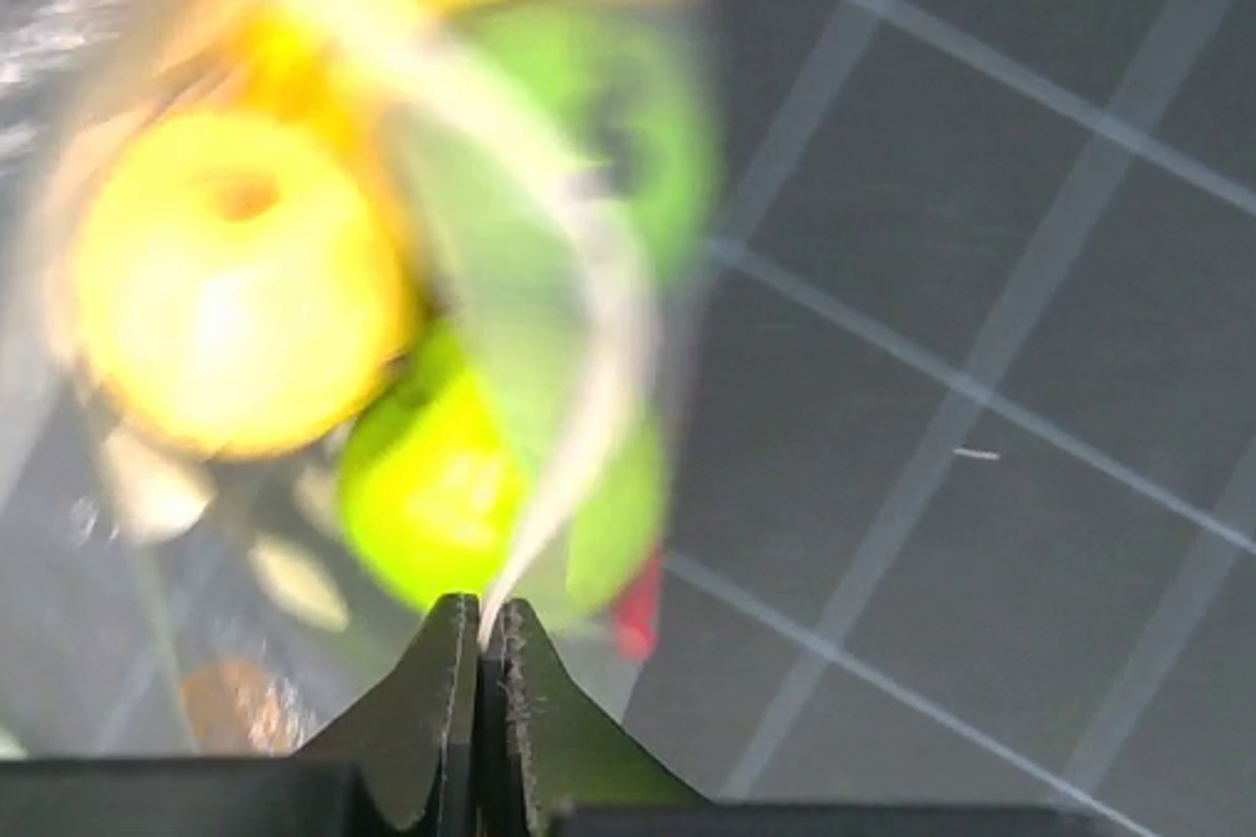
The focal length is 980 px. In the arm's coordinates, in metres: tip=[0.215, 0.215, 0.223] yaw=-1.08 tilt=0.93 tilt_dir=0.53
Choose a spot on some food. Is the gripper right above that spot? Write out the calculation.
Food: pixel (244, 301)
Where the gripper would land: (520, 576)
Gap right in the picture: about -0.059 m
Gap up in the picture: about 0.066 m
Picture right, in the arm's axes = (cos(yaw), sin(yaw)) = (cos(-1.08), sin(-1.08)) = (0.471, -0.882)
Picture up, in the arm's axes = (-sin(yaw), cos(yaw)) = (0.882, 0.471)
Move = gap right * picture right + gap up * picture up = -0.059 * (0.471, -0.882) + 0.066 * (0.882, 0.471) = (0.030, 0.083) m
Goal = tip + move = (0.215, 0.215) + (0.030, 0.083) = (0.245, 0.298) m
Distance to move = sqrt(0.030^2 + 0.083^2) = 0.088 m
Lined up (within 0.02 m)? 0.088 >= 0.02, so no
